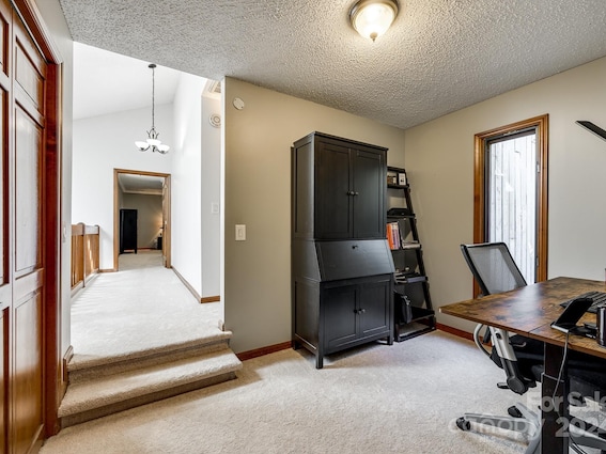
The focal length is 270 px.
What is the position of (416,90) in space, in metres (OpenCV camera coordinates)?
(1.03, -1.25, 2.51)

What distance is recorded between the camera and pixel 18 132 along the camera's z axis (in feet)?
3.79

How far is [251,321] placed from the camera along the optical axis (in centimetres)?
238

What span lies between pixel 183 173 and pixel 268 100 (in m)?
2.58

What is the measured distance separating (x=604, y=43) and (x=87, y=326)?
4.47m

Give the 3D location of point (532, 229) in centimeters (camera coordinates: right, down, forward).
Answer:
(207, 2, 251)

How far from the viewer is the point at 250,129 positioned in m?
2.37

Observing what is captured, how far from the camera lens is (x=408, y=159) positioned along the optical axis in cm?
346

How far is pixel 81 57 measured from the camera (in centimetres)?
354

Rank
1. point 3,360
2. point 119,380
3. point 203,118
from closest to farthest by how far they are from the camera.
point 3,360
point 119,380
point 203,118

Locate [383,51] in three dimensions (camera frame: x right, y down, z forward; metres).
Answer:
(0.57, -1.25, 1.95)

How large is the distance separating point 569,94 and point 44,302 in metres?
3.87

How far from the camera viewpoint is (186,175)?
4.15 meters

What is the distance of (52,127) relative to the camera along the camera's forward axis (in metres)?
1.47

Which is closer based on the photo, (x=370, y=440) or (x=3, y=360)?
(x=3, y=360)

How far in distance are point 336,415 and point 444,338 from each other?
1737 millimetres

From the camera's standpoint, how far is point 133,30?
1705 millimetres

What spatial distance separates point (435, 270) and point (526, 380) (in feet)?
6.42

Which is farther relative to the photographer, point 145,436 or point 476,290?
point 476,290

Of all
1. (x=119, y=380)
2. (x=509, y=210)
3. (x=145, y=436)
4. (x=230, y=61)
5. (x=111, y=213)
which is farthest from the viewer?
(x=111, y=213)

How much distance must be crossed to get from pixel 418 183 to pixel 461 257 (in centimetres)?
99

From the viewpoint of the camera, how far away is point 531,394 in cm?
190

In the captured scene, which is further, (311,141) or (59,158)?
(311,141)
